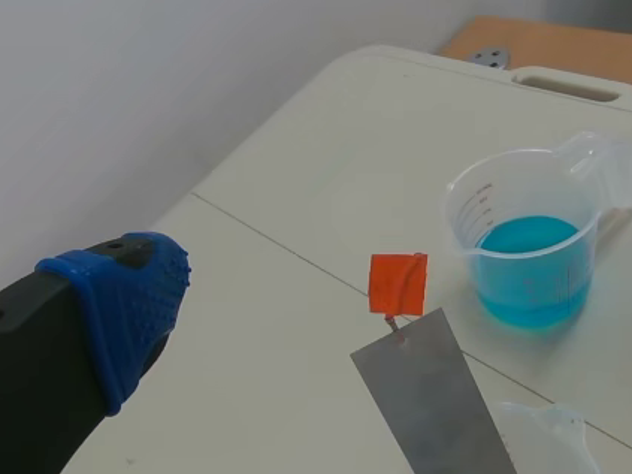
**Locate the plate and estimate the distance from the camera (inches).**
(445,434), 10 in

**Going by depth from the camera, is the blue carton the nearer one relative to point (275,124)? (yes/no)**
blue carton not found

